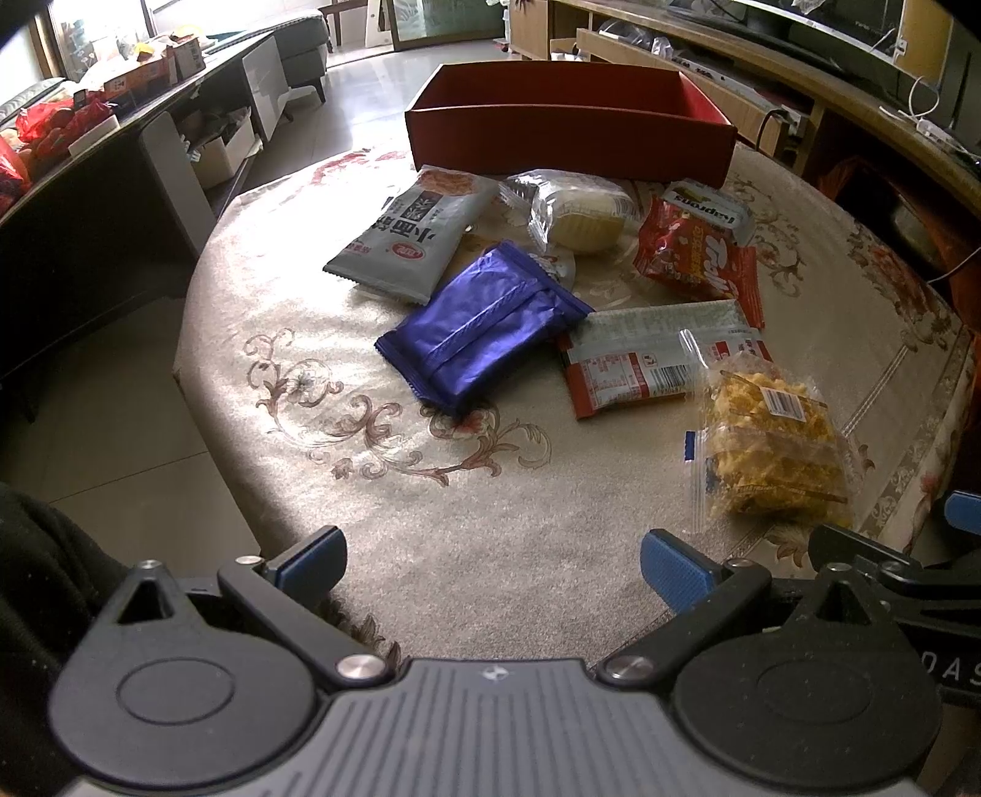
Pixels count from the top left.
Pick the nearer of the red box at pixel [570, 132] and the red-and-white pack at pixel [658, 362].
The red-and-white pack sits closer.
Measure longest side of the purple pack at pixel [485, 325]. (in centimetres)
Around 10.3 centimetres long.
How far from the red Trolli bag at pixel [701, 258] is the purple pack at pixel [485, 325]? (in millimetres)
About 159 millimetres.
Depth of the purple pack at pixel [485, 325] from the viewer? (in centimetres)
Around 23.9 centimetres.
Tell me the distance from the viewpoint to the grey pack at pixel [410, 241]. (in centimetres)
It's roughly 26.5 centimetres from the lens.
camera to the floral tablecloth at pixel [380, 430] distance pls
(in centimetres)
Depth: 23.1 centimetres.
